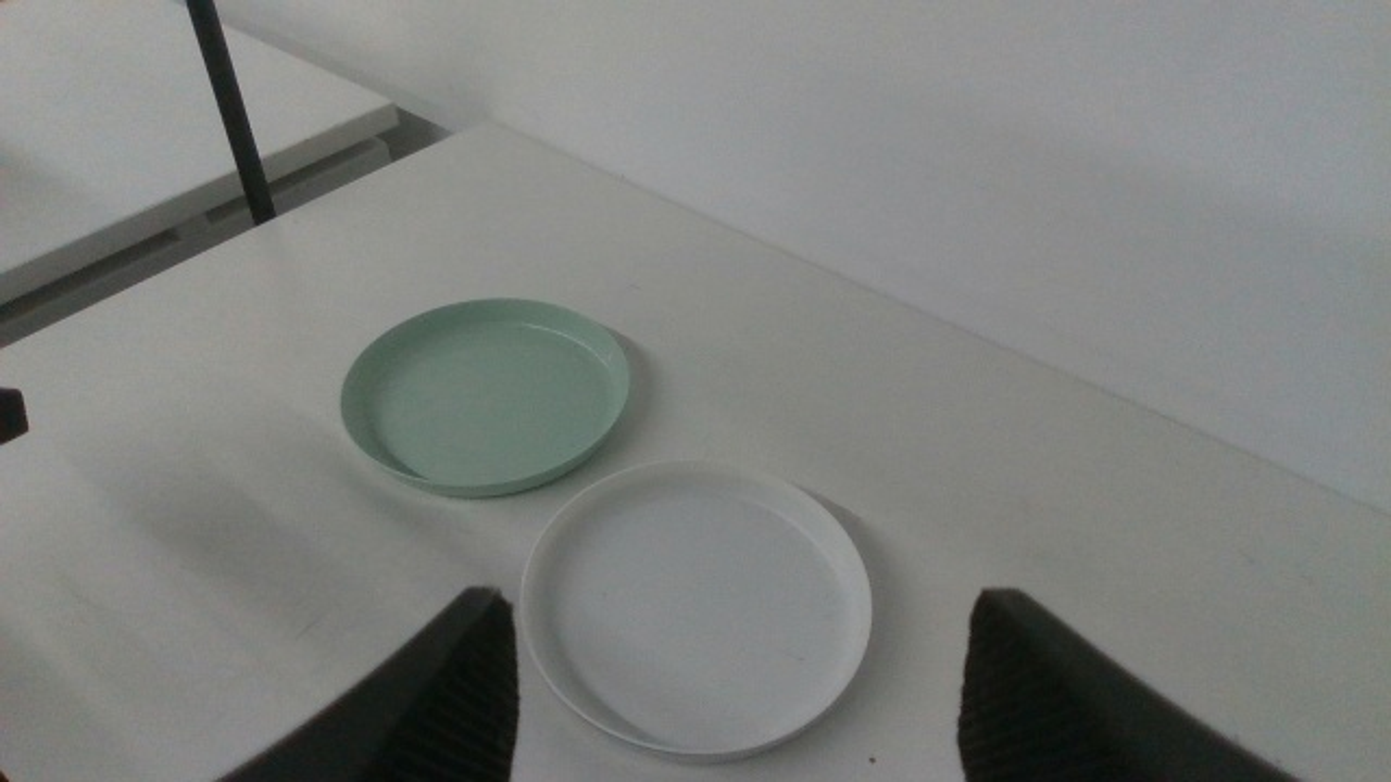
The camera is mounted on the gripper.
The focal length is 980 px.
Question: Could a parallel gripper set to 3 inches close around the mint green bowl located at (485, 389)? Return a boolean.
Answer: false

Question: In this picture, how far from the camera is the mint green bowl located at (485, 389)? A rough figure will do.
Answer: The estimated depth of the mint green bowl located at (485, 389) from the camera is 26 inches.

